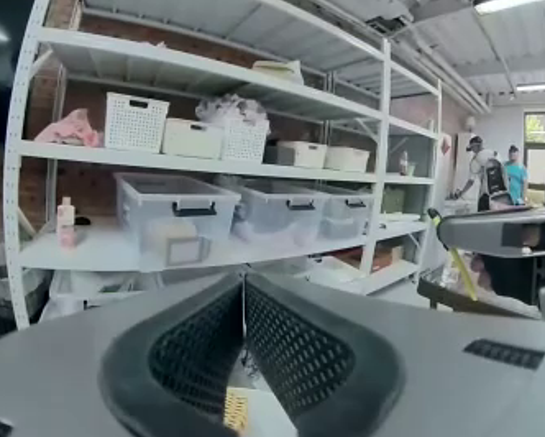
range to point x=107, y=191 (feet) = 4.2
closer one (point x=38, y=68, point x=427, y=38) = point x=38, y=68
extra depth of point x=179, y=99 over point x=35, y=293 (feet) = 1.2
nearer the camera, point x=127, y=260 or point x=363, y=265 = point x=127, y=260
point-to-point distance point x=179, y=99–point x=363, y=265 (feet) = 5.5
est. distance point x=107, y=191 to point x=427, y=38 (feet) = 13.2
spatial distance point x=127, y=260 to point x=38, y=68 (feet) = 2.8
